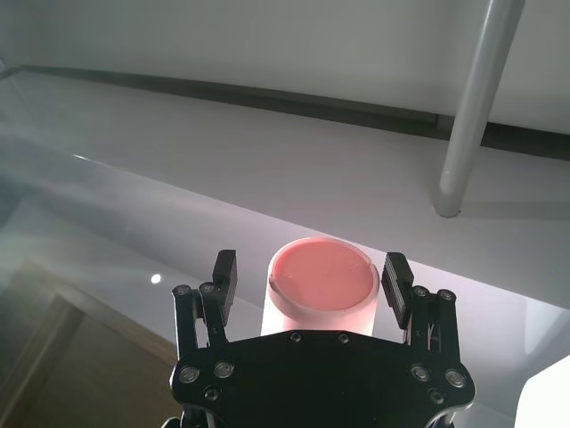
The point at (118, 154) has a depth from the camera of 100.9 cm.
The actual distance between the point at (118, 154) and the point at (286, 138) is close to 48.9 cm.
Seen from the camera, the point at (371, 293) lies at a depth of 15.6 cm.
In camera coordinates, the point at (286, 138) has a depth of 94.8 cm.
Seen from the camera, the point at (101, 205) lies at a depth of 124.0 cm.
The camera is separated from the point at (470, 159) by 59.5 cm.
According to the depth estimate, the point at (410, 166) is 80.2 cm from the camera.
